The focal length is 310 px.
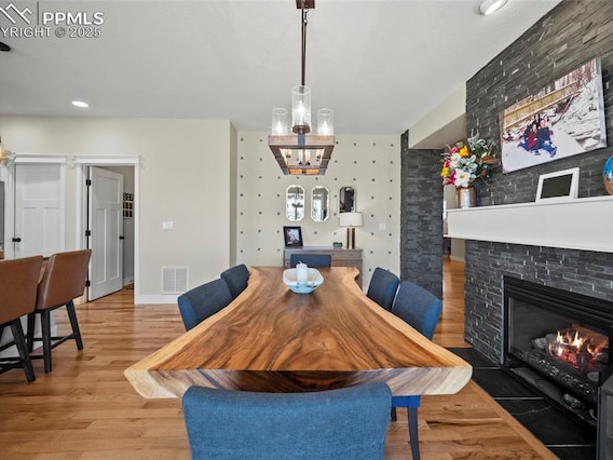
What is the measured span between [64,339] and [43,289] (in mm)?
584

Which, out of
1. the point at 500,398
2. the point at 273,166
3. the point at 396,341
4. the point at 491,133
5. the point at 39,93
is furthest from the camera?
the point at 273,166

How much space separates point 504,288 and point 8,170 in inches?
257

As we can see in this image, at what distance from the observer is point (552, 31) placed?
214 centimetres

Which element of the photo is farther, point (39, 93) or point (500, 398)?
point (39, 93)

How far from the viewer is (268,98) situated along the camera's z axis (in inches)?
151

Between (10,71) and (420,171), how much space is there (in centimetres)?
520

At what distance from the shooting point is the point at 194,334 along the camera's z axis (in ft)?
4.01

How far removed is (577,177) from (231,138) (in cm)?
425

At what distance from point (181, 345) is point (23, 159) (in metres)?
5.33

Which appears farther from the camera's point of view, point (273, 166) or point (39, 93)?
point (273, 166)

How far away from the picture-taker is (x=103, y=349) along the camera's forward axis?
3.08m

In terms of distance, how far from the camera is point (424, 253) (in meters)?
4.96

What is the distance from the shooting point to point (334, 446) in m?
0.66

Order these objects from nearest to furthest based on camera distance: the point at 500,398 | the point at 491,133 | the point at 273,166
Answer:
the point at 500,398 → the point at 491,133 → the point at 273,166

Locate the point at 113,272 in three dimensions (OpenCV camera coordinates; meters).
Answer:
(-3.33, 0.74, 5.49)

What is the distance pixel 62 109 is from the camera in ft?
14.3

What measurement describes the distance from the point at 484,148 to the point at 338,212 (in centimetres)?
277

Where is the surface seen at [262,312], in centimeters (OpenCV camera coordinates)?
(-21, 40, 153)

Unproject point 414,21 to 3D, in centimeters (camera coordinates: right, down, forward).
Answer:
(81, -156, 231)

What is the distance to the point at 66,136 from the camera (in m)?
4.68

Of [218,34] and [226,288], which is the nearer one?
[226,288]

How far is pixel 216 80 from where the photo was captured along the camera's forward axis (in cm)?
338
